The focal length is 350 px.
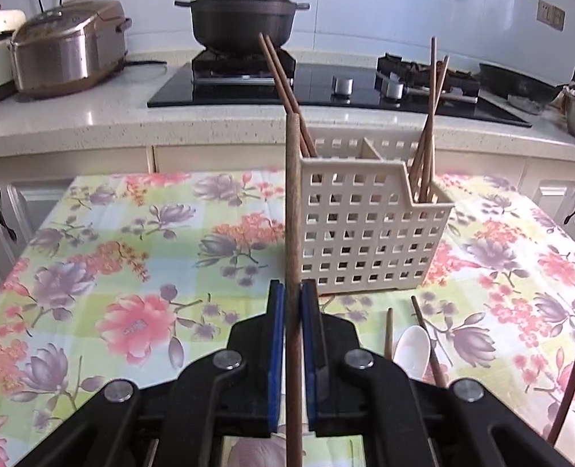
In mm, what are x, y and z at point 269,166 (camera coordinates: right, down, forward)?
(-29, -107, 560)

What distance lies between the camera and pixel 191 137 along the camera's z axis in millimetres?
496

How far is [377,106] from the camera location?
0.58m

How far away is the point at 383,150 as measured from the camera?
340mm

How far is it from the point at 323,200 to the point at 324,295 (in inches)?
4.48

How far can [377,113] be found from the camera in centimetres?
56.5

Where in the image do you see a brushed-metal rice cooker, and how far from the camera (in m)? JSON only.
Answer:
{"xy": [66, 49], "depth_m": 0.558}

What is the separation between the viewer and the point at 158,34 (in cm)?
88.7

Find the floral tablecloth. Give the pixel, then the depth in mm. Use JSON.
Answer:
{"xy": [95, 275], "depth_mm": 345}

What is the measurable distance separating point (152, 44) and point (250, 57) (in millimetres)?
459

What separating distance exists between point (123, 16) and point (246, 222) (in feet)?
2.32

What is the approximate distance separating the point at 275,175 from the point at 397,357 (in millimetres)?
361

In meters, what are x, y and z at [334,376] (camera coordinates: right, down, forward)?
(0.011, 0.034, 0.078)

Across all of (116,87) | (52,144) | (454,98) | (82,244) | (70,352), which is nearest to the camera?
(70,352)

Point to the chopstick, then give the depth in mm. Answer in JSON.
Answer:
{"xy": [293, 201], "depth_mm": 156}

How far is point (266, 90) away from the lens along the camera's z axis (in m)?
0.63

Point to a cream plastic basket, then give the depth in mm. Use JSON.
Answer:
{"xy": [368, 229], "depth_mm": 299}

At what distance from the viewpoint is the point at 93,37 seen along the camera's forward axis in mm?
596

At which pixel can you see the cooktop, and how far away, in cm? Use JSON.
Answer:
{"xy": [237, 90], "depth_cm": 62.2}

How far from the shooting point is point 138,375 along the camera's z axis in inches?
10.11

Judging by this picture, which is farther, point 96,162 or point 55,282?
point 96,162

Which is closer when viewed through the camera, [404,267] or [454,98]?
[404,267]
